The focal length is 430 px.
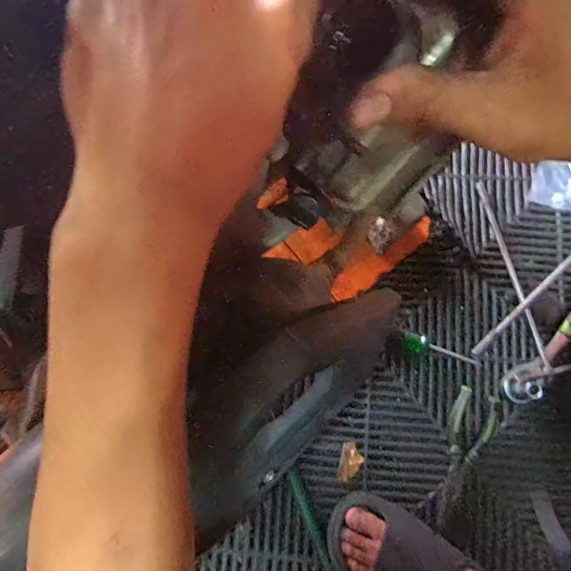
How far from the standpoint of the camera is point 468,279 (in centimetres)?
66.5

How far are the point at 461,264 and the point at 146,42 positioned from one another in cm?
62.2

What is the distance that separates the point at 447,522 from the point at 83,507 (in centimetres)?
56.1

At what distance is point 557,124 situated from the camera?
6.56 inches

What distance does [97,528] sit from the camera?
0.164 m

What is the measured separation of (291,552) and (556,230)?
61.7 cm

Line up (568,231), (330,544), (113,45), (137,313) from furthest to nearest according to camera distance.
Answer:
(568,231) > (330,544) > (137,313) > (113,45)

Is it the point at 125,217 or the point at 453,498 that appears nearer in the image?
the point at 125,217

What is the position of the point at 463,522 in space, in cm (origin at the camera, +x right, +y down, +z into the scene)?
(23.9, 31.8, 58.1)

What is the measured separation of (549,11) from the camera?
0.143 m

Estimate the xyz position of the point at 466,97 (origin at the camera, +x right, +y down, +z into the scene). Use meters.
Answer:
(0.068, -0.071, 0.163)

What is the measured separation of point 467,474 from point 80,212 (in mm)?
623

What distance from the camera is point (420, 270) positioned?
0.667 meters

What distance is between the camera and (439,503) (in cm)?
58.9

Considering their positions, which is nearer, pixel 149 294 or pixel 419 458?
pixel 149 294

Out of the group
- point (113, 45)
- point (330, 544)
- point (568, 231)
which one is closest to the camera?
point (113, 45)

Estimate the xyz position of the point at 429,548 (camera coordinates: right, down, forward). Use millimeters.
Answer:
(190, 348, 571)

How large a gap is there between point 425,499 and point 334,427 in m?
0.156

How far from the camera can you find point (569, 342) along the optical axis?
2.039 ft

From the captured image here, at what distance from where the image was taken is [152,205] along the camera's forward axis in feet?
0.489

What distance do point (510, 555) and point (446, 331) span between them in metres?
0.301

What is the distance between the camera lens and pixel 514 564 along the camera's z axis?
0.561m

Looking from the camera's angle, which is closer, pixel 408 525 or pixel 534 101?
pixel 534 101
